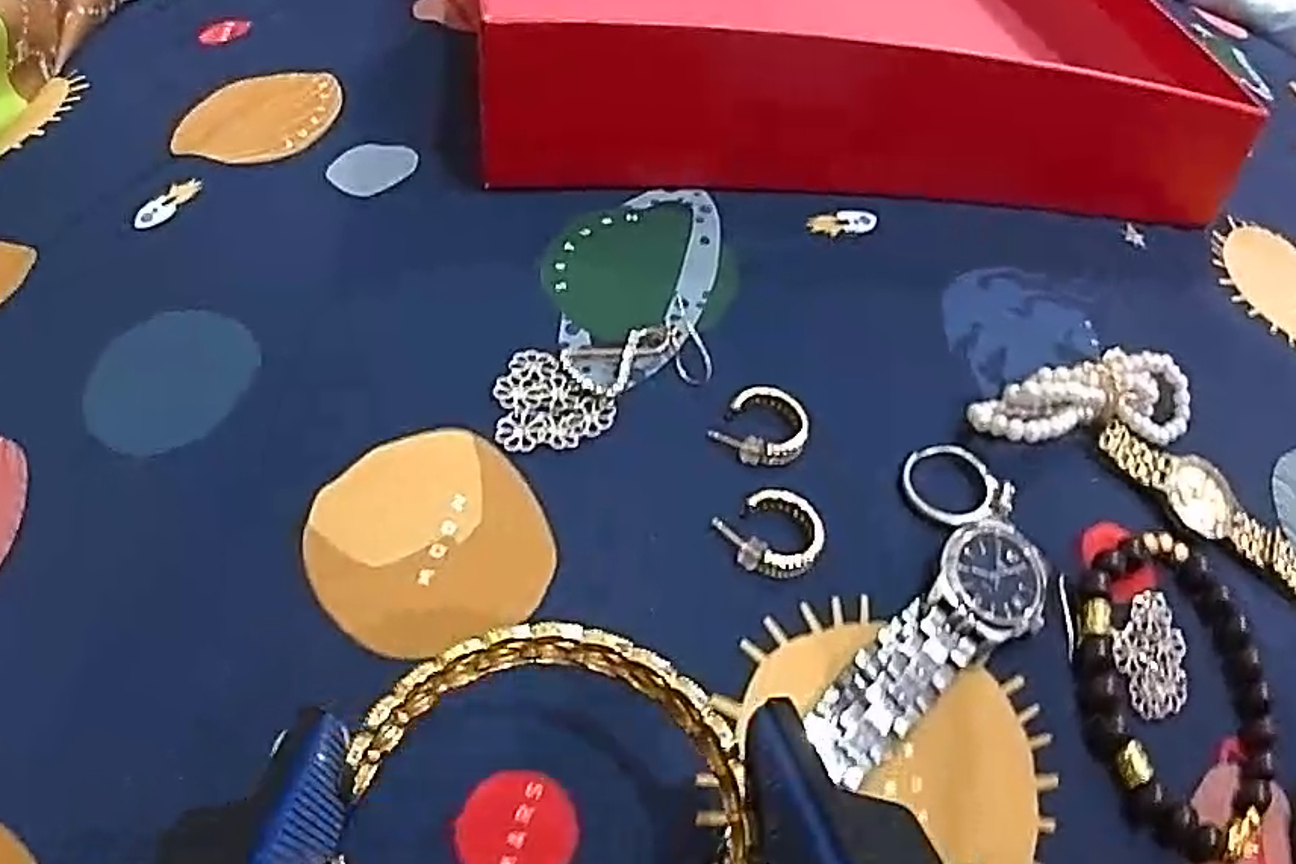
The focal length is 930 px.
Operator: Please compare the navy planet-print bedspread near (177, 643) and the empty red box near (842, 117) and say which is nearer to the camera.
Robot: the navy planet-print bedspread
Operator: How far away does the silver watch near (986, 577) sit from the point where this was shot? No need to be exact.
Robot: 16 centimeters
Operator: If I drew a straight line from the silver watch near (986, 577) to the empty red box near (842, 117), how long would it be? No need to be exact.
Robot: 12 centimeters
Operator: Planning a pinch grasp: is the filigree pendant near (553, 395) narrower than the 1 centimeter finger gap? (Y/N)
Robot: N
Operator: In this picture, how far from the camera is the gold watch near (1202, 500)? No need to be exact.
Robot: 18 centimeters
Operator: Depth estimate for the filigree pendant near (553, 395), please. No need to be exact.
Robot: 19 centimeters
